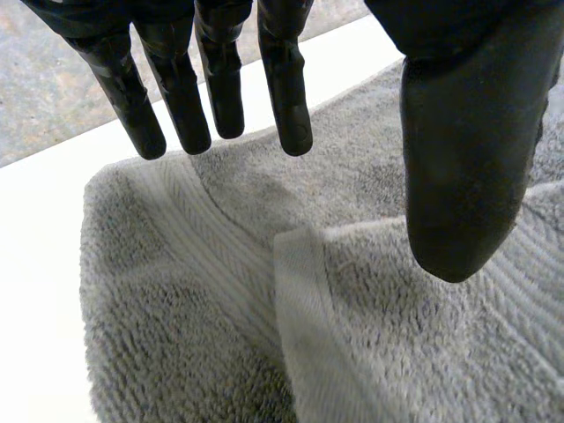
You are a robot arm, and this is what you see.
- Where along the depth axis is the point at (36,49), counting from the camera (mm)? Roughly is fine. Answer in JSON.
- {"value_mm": 407}
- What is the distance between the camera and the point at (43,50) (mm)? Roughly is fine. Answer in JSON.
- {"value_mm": 411}
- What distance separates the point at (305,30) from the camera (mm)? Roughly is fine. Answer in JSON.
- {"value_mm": 564}
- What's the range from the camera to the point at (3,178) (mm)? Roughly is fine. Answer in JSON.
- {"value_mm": 393}
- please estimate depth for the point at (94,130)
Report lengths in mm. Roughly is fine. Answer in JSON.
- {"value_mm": 457}
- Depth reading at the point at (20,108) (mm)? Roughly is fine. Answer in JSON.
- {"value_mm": 423}
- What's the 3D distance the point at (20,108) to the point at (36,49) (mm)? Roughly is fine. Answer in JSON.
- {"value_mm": 74}
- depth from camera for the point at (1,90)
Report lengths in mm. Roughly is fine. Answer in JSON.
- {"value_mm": 407}
